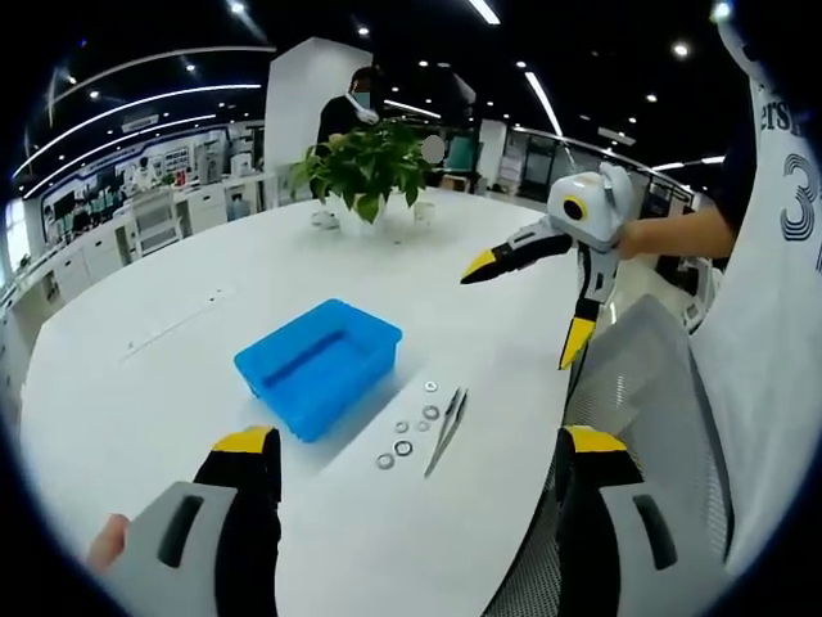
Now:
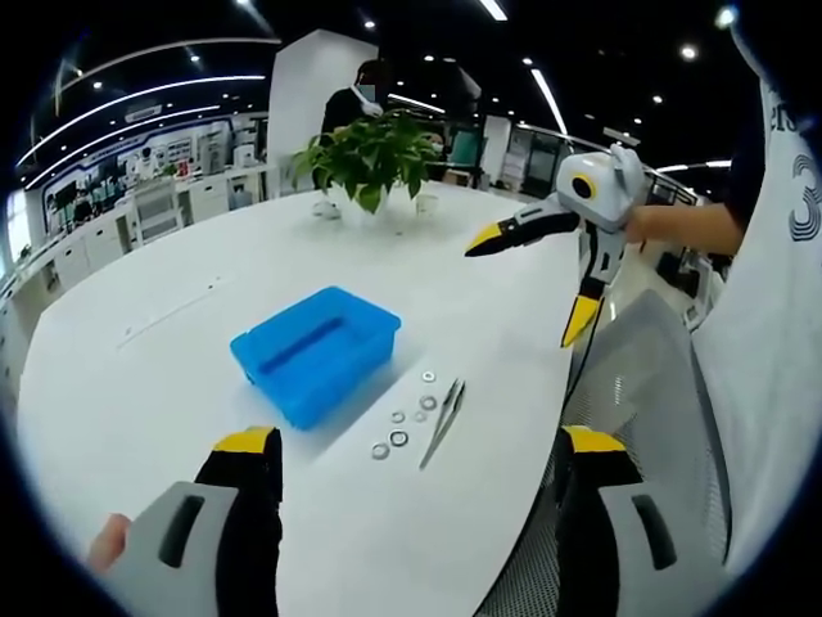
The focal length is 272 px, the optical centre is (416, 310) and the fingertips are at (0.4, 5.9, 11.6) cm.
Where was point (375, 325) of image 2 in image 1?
[377, 338]
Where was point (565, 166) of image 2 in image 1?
[556, 188]
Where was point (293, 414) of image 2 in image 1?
[298, 427]
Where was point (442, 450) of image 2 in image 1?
[445, 459]
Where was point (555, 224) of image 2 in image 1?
[548, 247]
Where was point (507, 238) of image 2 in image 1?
[502, 263]
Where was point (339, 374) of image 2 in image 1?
[343, 386]
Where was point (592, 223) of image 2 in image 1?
[585, 243]
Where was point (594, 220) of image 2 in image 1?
[586, 241]
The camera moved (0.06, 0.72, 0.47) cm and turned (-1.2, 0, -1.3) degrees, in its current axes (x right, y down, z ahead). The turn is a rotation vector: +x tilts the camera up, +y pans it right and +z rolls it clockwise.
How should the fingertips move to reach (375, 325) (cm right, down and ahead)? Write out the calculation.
Match in image 1: (377, 338)
Lens distortion: small
With the camera's turn undone = (377, 338) rotated by (1.2, 0, 1.3) degrees = (377, 331)
Shift in y = 331 − 325 = 6 px, too small to triangulate
Depth by eye ≈ 33.8 cm
Right of the camera = (x − centre x) × depth / focal length = (375 − 416) × 33.8 / 272 = -5.1 cm
Down from the camera = (y − centre y) × depth / focal length = (325 − 310) × 33.8 / 272 = 1.9 cm
From the fingertips = (right, down, depth) − fingertips = (-5.1, 1.9, 33.8) − (0.4, 5.9, 11.6) = (-5.5, -4.0, 22.2) cm
Between the fingers? no
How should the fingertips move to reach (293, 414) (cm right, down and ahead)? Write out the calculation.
Match in image 1: (298, 427)
Lens distortion: too large to triangulate
Depth by eye ≈ 20.8 cm
Right of the camera ≈ -10.8 cm
Down from the camera ≈ 9.1 cm
From the fingertips = (right, down, depth) − fingertips = (-10.8, 9.1, 20.8) − (0.4, 5.9, 11.6) = (-11.2, 3.2, 9.2) cm
Between the fingers? no
